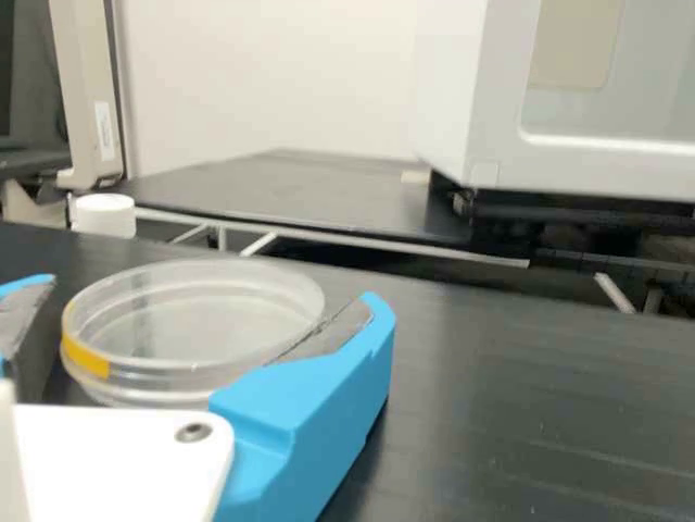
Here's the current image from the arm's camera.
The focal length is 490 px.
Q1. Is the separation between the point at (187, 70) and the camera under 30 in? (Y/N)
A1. N

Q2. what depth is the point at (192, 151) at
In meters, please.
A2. 1.109 m

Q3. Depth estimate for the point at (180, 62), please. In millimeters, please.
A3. 1049 mm

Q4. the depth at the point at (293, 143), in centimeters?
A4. 104.4 cm

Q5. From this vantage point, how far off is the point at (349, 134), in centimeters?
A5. 100.8 cm

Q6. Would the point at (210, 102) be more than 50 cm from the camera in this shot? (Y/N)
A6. Y

